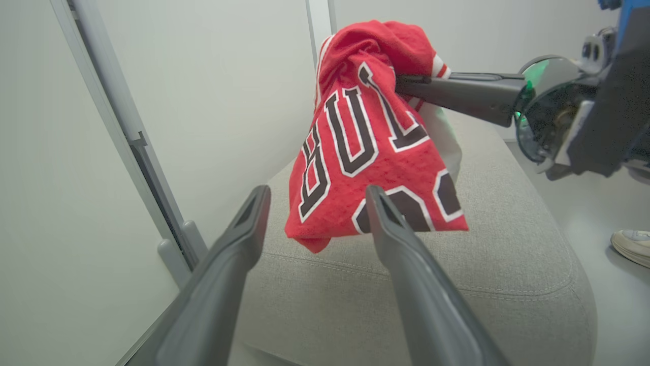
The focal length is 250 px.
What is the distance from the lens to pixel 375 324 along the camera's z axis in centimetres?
30.8

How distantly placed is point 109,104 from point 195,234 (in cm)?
38.0

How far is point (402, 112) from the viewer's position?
0.136 metres

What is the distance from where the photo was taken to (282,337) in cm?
39.9

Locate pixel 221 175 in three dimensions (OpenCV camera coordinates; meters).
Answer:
(-0.332, 0.003, 0.789)

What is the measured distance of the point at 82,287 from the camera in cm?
45.2

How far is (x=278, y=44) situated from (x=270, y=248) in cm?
96.0

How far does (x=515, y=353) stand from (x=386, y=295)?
144 mm

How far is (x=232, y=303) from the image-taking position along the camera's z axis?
70 mm

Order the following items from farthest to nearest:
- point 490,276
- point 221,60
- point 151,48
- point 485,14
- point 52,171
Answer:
point 485,14, point 221,60, point 151,48, point 52,171, point 490,276

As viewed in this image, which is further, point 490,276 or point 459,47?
point 459,47

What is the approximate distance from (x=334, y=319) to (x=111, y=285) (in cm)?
49.4

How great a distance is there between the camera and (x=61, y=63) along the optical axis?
1.369 feet

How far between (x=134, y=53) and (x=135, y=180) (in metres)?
0.283

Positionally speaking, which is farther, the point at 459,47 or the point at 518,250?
the point at 459,47

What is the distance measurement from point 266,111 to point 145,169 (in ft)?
1.722

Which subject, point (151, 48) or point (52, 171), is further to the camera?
point (151, 48)

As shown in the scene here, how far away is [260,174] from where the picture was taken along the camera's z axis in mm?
982

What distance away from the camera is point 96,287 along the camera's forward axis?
473 millimetres

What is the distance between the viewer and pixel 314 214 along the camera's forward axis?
145mm

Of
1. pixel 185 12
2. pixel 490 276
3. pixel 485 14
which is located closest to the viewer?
pixel 490 276

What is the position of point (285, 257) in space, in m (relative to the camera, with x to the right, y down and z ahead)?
(-0.058, 0.123, 0.365)

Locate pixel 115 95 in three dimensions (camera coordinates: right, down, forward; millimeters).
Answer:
(-444, -167, 506)
